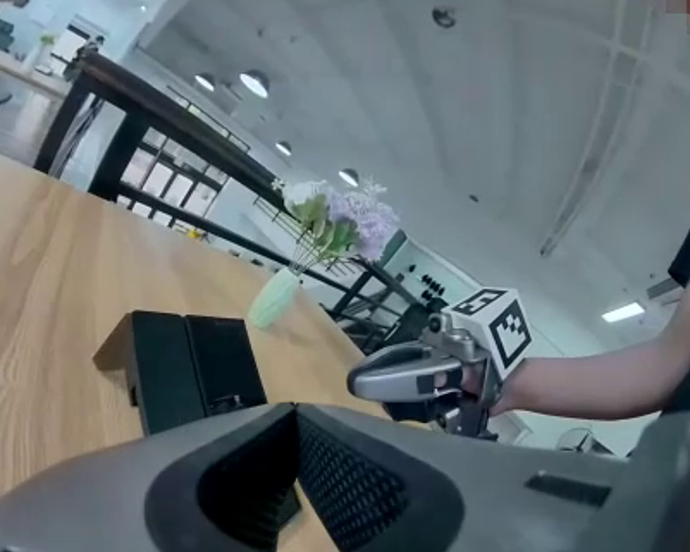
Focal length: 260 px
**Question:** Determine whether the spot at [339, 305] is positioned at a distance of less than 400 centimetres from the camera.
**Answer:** Yes.

